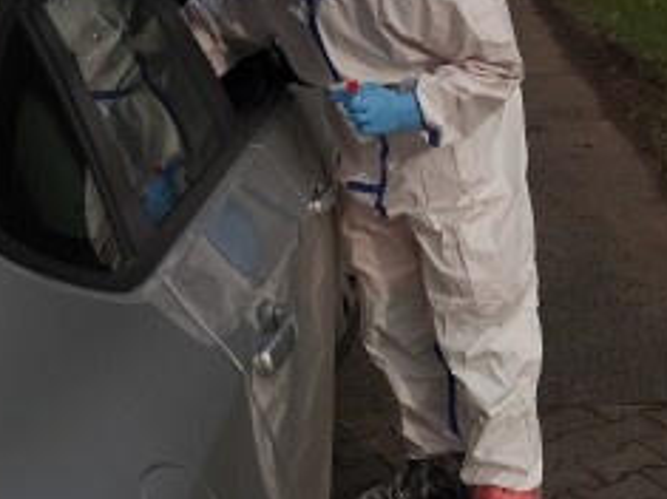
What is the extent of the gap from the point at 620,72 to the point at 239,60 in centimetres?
695

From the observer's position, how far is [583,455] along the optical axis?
157 inches

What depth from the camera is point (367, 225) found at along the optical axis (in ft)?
10.8

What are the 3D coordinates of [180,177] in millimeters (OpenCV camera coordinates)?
(-267, -130, 2591)

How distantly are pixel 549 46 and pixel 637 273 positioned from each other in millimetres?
6255

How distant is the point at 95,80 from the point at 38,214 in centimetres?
62

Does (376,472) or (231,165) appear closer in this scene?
(231,165)

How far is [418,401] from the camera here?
347cm

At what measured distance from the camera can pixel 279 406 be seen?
224 centimetres

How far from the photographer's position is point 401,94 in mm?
2911

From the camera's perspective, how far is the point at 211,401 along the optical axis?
1.91 meters

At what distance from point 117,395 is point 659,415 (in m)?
2.76

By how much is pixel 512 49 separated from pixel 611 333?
81.9 inches

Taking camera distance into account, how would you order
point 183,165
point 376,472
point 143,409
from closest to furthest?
point 143,409, point 183,165, point 376,472

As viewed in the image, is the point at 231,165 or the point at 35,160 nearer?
the point at 35,160

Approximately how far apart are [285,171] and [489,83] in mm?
465

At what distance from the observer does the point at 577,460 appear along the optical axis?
13.0 ft

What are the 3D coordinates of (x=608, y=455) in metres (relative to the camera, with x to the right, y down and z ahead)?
(0.76, 0.57, 3.97)

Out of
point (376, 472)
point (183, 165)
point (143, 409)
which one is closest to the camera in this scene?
point (143, 409)

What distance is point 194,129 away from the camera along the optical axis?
112 inches

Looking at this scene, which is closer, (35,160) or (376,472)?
(35,160)

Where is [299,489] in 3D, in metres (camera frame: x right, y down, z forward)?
(-0.05, 0.37, 2.30)

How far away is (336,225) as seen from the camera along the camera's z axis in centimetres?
336
